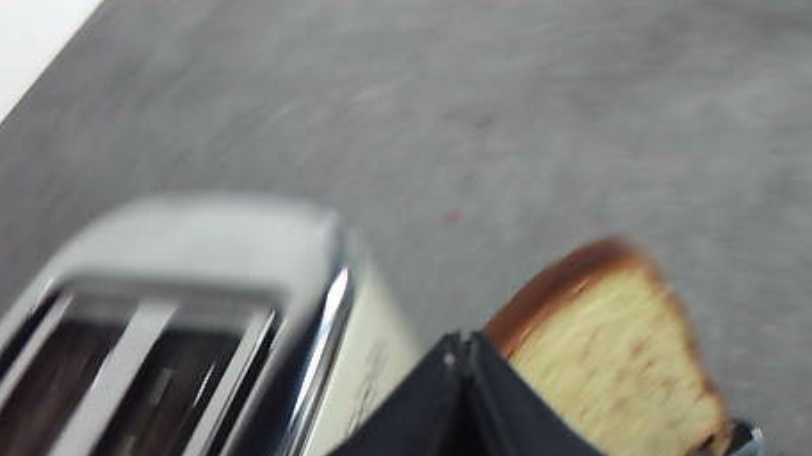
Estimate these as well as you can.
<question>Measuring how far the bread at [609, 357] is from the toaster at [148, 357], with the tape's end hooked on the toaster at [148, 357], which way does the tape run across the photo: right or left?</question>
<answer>right</answer>
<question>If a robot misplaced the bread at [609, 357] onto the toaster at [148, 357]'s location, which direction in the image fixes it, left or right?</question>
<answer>right</answer>
